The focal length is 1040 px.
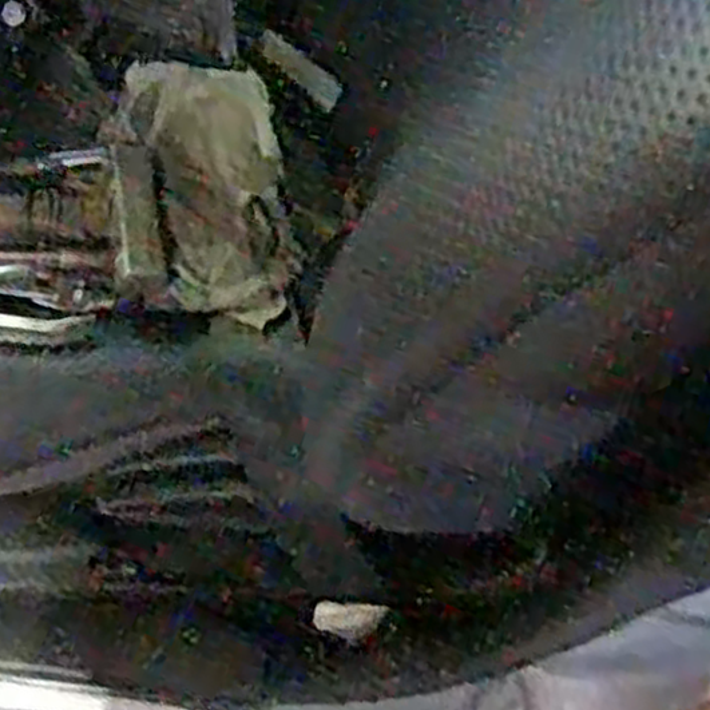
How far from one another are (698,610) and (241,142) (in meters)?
0.312

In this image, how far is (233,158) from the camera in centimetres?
54.5

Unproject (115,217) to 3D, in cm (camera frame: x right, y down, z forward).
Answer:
(-12.5, -7.1, 52.7)

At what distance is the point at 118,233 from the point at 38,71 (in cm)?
11.5

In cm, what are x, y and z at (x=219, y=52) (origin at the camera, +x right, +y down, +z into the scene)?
(-7.3, -16.4, 54.4)

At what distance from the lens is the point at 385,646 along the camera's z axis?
53.8 centimetres

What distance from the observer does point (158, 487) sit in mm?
564

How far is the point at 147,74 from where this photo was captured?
0.553 meters

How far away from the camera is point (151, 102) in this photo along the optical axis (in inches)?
21.89

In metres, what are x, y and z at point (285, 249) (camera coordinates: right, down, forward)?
(-0.038, -0.057, 0.552)

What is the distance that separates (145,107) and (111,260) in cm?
9.3

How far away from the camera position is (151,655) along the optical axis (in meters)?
0.606

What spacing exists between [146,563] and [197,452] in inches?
3.02

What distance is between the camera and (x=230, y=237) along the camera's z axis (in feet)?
1.783

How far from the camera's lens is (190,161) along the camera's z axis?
0.547m

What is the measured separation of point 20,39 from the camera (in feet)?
1.789

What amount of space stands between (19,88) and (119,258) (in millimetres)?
127
